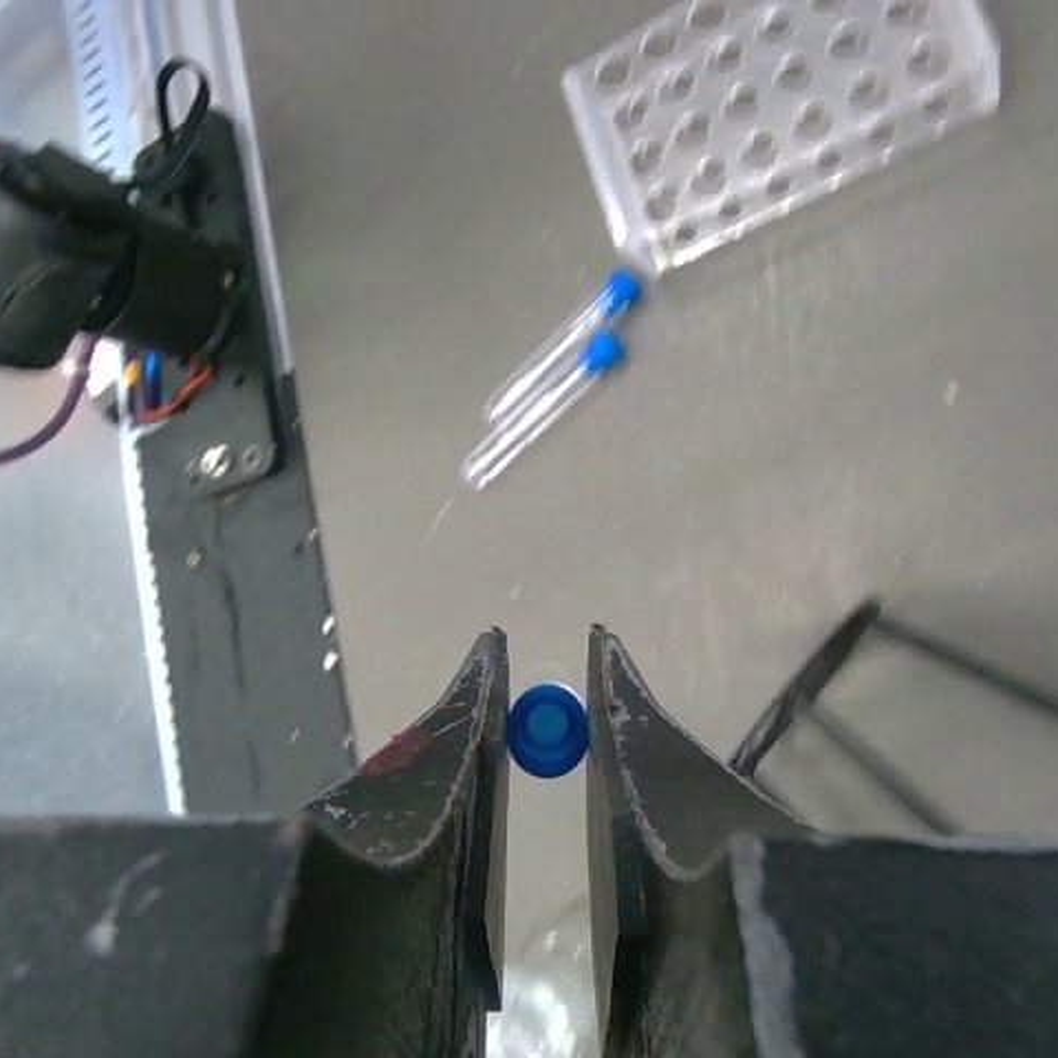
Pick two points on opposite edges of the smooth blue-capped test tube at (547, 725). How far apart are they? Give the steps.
Actual size ≈ 1.4 cm
Edges: (547, 684), (547, 779)
Apparent size = 779 − 684 = 95 px
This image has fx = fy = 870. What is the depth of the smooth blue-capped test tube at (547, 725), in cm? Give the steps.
Depth = focal length × actual size ÷ apparent size = 870 × 1.4 ÷ 95 = 12.8 cm
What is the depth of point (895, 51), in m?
0.299
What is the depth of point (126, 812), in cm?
46.8
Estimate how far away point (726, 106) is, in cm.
32.7
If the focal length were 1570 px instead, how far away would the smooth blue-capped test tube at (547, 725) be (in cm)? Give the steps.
Depth = focal length × actual size ÷ apparent size = 1570 × 1.4 ÷ 95 = 23.1 cm
